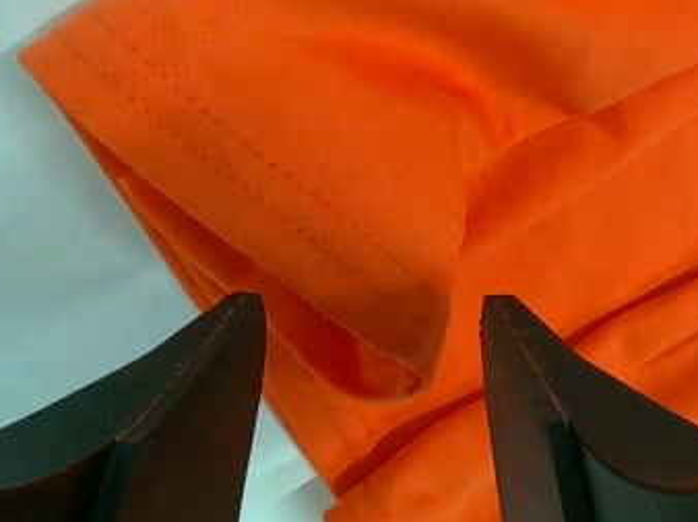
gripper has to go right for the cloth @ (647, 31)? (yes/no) Yes
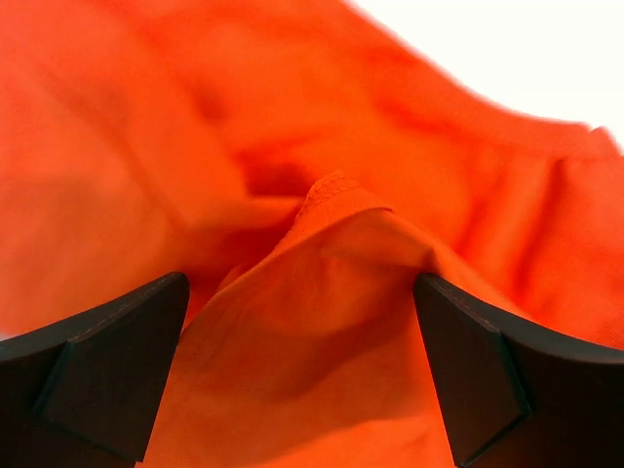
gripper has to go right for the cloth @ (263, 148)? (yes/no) No
